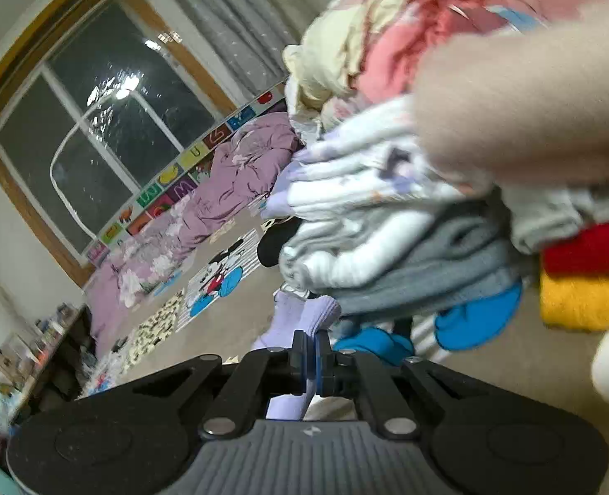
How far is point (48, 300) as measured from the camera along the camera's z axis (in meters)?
1.620

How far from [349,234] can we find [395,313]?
0.093m

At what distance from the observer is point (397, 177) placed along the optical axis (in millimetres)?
227

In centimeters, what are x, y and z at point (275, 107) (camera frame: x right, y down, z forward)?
(-16.3, -77.0, 157.5)

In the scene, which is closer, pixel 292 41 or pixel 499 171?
pixel 499 171

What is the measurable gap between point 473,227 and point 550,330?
0.109 meters

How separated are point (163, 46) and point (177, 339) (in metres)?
1.690

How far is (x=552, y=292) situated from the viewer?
0.162m

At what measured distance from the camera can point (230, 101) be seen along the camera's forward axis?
1568mm

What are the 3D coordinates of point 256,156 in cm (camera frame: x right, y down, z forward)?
(-21.9, -41.2, 134.3)

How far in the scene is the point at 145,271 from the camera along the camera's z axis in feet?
4.484

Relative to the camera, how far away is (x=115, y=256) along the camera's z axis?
1.527 metres

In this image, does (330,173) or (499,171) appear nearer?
(499,171)

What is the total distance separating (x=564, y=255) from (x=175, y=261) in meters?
1.423

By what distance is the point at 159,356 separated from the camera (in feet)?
2.092

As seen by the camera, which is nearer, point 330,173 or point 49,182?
point 330,173

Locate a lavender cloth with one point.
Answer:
(301, 320)

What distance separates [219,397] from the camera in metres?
0.065
